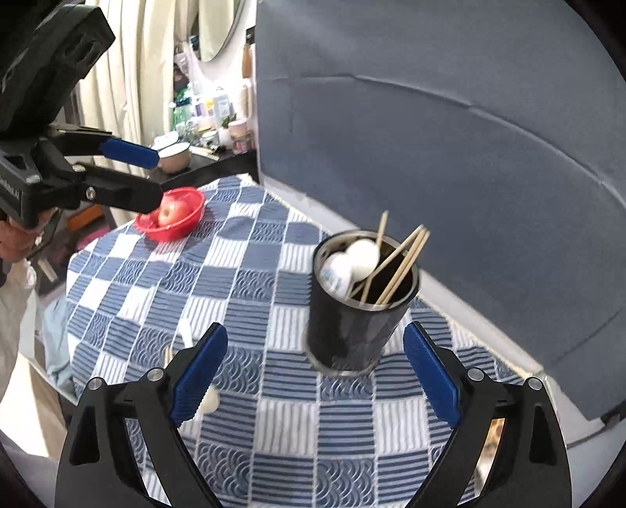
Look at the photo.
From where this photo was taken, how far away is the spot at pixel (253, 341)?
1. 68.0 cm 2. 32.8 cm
2
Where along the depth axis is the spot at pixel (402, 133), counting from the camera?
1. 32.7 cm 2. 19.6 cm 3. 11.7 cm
1
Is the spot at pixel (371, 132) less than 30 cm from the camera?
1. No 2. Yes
1
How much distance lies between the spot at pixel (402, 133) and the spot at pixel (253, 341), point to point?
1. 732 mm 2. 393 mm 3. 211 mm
2
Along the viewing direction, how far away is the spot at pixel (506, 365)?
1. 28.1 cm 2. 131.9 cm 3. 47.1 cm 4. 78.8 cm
1
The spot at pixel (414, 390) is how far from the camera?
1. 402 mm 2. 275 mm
2
